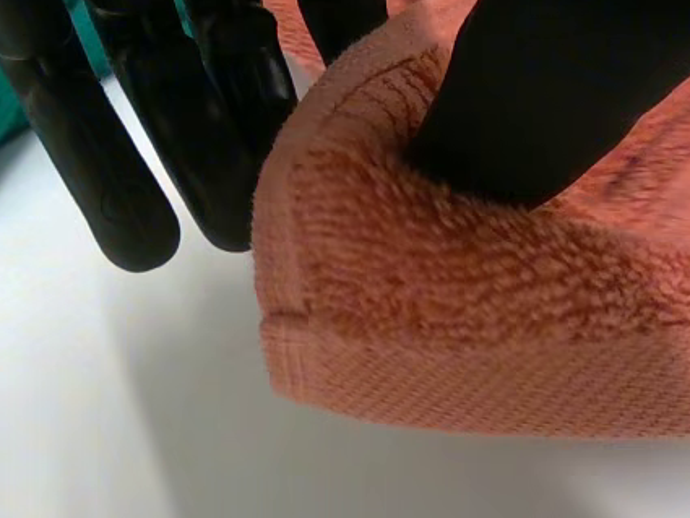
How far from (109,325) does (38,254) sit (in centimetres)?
6.7

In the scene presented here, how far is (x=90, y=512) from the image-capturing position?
157 millimetres

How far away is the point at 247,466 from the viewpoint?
0.153 m

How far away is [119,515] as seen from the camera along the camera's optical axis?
15.4cm

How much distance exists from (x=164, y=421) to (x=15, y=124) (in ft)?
0.738

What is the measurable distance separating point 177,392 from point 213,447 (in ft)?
0.076

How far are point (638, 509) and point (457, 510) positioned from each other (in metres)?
0.034

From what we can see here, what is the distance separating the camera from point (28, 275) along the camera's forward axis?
240 millimetres

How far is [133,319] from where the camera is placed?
0.202 metres

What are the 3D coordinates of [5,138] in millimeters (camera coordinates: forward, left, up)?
(324, 179, 63)

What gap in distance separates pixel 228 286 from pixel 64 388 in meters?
0.059

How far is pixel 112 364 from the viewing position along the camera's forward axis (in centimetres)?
19.1

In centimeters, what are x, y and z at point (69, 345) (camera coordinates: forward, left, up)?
(20.3, 9.0, -2.8)

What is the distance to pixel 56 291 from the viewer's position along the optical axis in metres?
0.226

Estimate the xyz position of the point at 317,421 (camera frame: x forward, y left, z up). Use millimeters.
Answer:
(157, 7, -40)

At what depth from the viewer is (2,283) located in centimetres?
24.1

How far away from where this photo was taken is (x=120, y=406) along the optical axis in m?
0.178

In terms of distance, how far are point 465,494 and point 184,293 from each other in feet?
0.362
